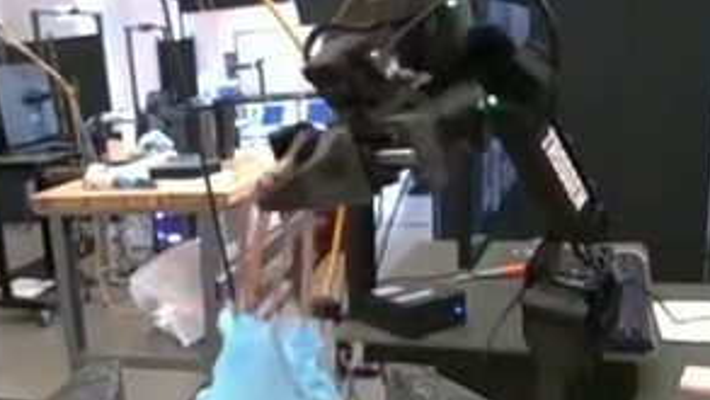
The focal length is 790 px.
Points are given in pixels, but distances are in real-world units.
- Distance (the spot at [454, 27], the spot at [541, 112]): 11.9 cm
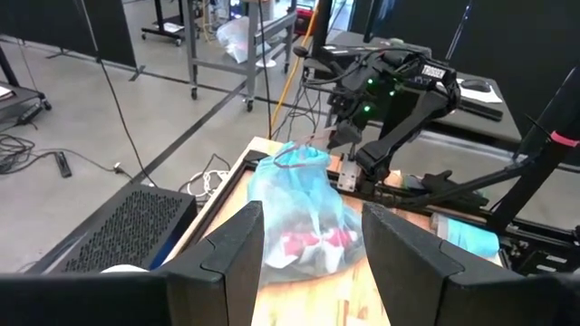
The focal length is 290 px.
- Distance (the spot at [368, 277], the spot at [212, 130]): 207.2 cm
